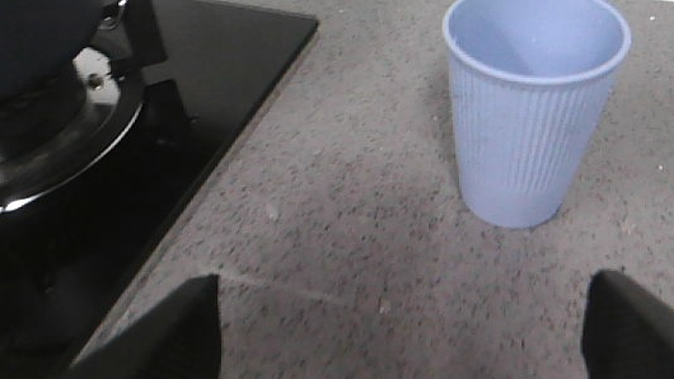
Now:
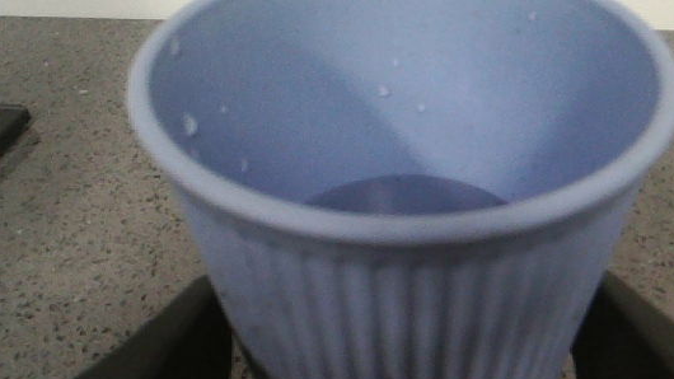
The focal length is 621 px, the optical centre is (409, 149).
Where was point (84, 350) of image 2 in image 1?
[367, 138]
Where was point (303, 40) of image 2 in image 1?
[494, 7]
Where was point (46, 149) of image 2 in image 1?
[328, 43]
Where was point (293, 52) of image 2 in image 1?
[489, 12]
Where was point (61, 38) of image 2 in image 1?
out of view
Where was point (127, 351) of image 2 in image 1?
on the gripper
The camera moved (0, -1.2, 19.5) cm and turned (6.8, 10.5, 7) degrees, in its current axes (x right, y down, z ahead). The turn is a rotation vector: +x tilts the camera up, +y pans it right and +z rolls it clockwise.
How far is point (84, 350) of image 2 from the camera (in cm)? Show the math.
In image 1: (367, 138)
Lens distortion: small
Without the rotation = (367, 138) rotated by (-6.8, -10.5, -7) degrees = (253, 225)
Parallax in x = 253 - 84 = 169 px
Pixels from centre = 253 - 409 = -156 px
Depth = (focal length × move right - pixels from centre × move ahead) / parallax = (621 × 0 - (-156) × 19.5) / 169 = (0 - (-3042)) / 169 = 3042 / 169 = 18.0 cm
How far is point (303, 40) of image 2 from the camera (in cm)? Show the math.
In image 1: (494, 7)
Lens distortion: small
Without the rotation = (494, 7) rotated by (-6.8, -10.5, -7) degrees = (366, 81)
Parallax in x = 366 - 303 = 63 px
Pixels from centre = 366 - 409 = -43 px
Depth = (focal length × move right - pixels from centre × move ahead) / parallax = (621 × 0 - (-43) × 19.5) / 63 = (0 - (-838.5)) / 63 = 838.5 / 63 = 13.3 cm
